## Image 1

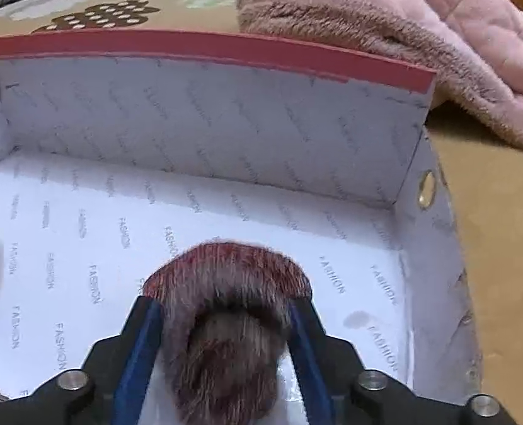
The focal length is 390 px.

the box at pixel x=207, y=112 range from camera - 0.204 m
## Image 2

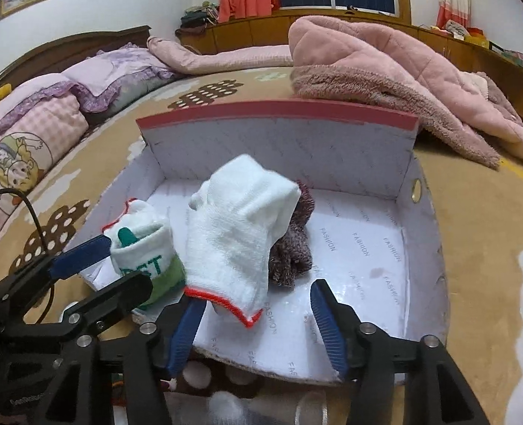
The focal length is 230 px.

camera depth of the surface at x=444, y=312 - 0.072 m
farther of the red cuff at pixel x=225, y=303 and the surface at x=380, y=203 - The surface at x=380, y=203
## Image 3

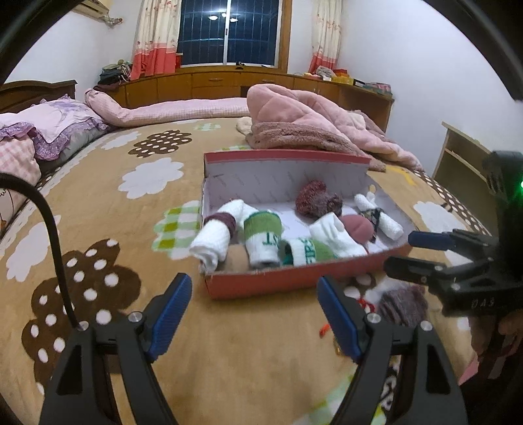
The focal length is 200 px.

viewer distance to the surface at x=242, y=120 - 0.667 m
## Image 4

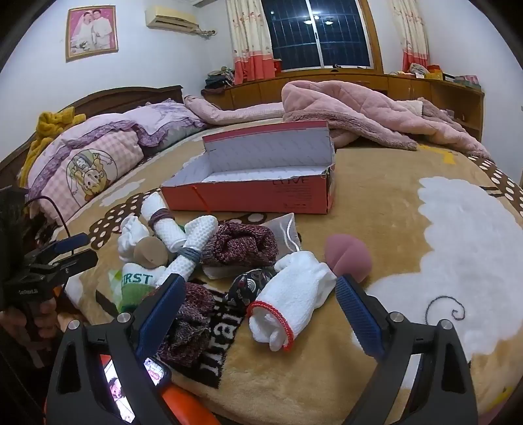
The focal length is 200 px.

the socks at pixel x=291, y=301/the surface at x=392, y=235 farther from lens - The surface at x=392, y=235
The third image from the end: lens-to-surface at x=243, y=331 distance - 0.132 m
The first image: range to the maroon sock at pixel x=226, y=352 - 0.099 m
